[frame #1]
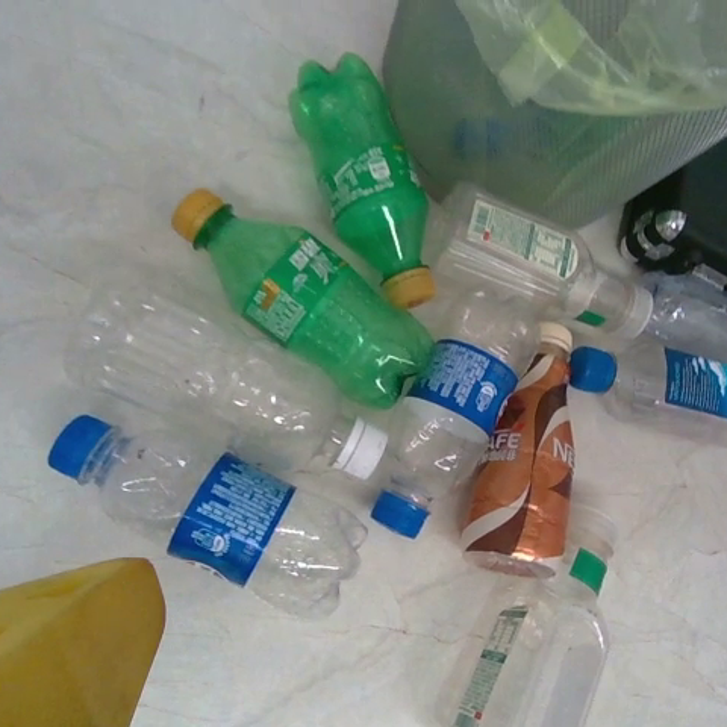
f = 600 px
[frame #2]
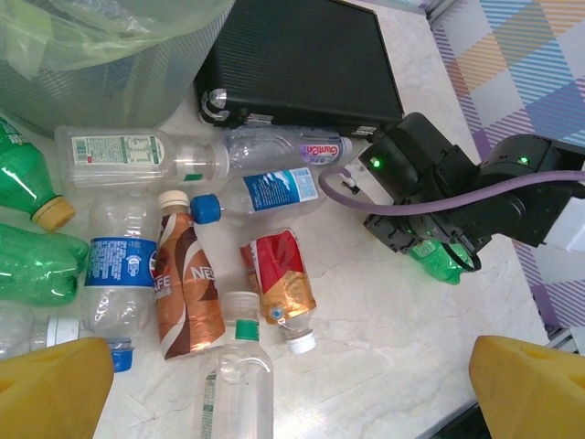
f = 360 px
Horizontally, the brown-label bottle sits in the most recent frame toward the left.
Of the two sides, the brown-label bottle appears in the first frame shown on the right.
